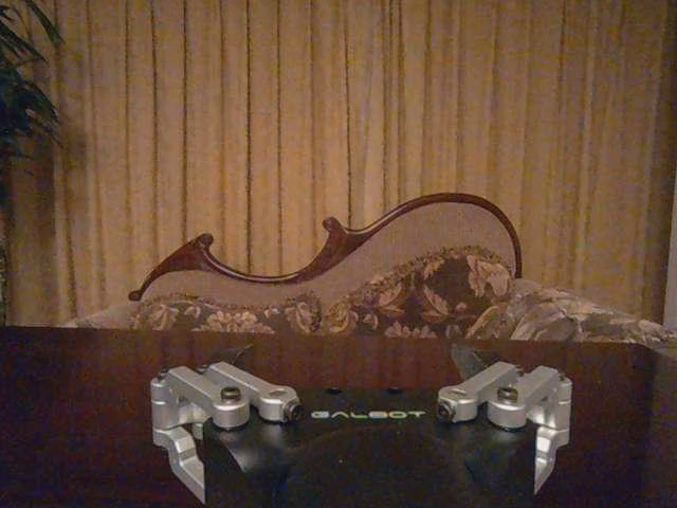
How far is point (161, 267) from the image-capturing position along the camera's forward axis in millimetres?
1818

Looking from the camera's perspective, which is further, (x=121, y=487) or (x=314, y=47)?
(x=314, y=47)

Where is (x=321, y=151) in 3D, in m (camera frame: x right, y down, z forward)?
(-0.068, -0.572, 2.263)

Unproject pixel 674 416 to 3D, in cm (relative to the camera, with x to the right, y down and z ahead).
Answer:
(32.5, 15.3, 39.0)

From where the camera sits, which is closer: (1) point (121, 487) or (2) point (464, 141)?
(1) point (121, 487)

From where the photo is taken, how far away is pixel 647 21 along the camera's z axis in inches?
84.24

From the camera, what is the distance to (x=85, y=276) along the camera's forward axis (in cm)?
238.8

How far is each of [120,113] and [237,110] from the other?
667 millimetres

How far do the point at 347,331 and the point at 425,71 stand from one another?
60.17 inches

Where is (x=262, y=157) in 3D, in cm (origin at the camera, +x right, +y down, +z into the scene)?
(-39.0, -54.9, 228.8)

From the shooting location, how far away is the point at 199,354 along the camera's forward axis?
535mm

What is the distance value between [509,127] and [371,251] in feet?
3.74

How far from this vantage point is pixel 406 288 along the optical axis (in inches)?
59.52

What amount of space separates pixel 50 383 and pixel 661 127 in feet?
9.21

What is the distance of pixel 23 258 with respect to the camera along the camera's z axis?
239.4 centimetres

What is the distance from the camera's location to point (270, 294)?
68.05 inches

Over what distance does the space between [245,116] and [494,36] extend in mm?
1402

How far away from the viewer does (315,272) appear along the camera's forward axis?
5.944 ft

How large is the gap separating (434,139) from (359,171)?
444 mm

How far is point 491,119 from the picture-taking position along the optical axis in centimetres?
222.7
